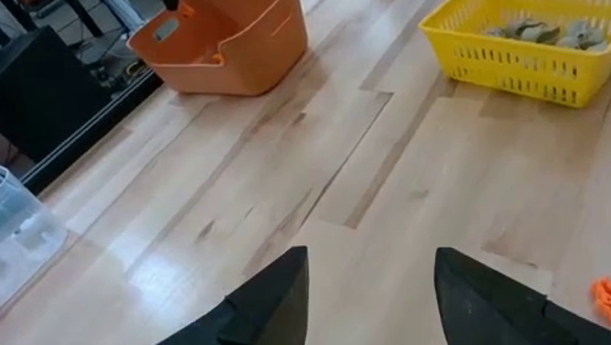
Prompt: I want to know how far pixel (495, 15) is from the camera.
Response: 396 mm.

Prompt: Give me the range from the camera to pixel (566, 161).
Response: 271 mm.

Prompt: Estimate the distance between the camera and pixel (50, 90).
Response: 2384 mm.

Prompt: the depth at pixel (425, 42)?
Response: 438 mm.

Prompt: Tell me if pixel (22, 3) is beyond 1000 mm from the camera.
Response: Yes.

Prompt: quick q: pixel (38, 155) under 3800 mm from the cam?
Response: Yes.

Prompt: Give the 3D distance separating pixel (425, 42) and pixel (50, 90).
Response: 2490 mm.

